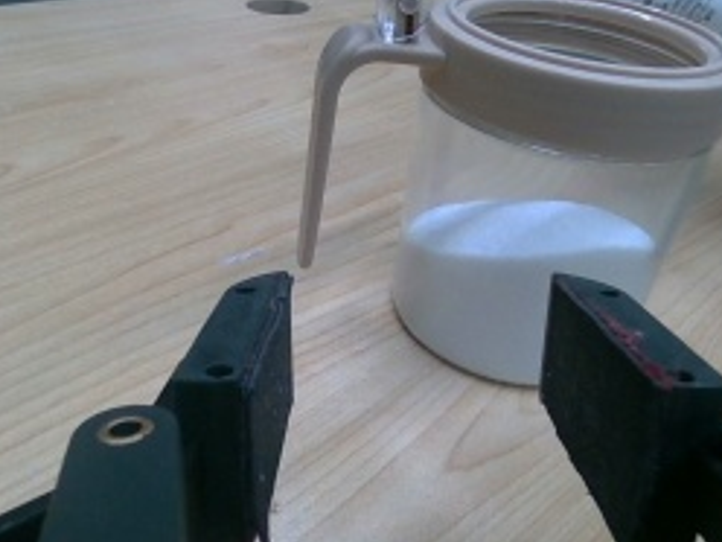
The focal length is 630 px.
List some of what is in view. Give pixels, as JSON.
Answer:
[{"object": "clear glass jar", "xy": [548, 217]}]

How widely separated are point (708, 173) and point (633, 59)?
0.549 ft

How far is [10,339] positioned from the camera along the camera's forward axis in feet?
0.600

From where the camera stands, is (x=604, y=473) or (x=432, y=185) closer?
(x=604, y=473)

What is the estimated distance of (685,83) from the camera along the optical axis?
13.3 cm

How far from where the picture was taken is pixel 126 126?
302mm

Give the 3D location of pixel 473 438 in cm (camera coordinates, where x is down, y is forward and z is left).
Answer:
(4.5, 16.8, -3.0)

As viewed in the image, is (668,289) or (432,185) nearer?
(432,185)

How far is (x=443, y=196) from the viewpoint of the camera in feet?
0.552

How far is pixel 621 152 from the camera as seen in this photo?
13.9 cm

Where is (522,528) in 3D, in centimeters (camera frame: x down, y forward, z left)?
(6.1, 14.7, -3.8)

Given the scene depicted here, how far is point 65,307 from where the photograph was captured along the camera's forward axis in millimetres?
197

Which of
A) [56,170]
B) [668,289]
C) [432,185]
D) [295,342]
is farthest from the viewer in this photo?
[56,170]

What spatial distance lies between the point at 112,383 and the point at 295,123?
185 mm

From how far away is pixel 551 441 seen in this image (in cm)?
16.9

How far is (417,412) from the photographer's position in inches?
6.86

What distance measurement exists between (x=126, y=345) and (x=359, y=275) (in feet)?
0.266

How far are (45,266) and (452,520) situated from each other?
0.156 meters
